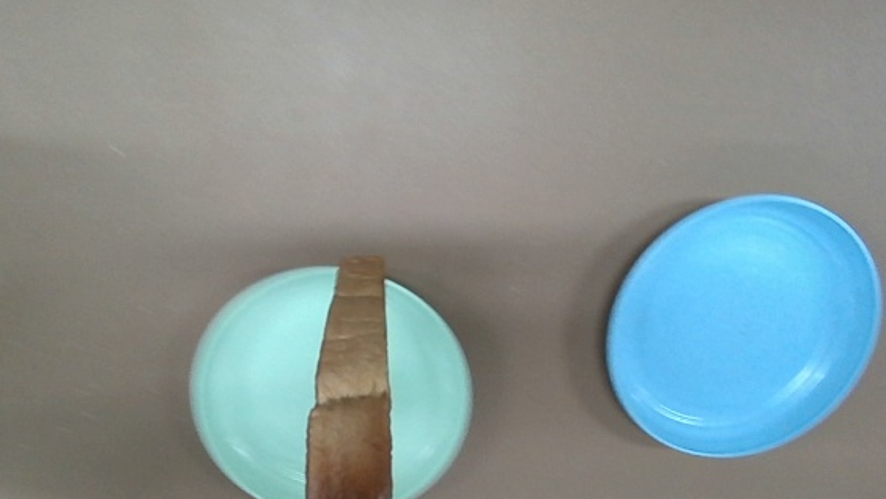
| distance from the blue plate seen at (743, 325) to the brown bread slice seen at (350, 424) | 42.7 cm. |
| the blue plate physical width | 20.0 cm. |
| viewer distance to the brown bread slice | 12.9 cm. |
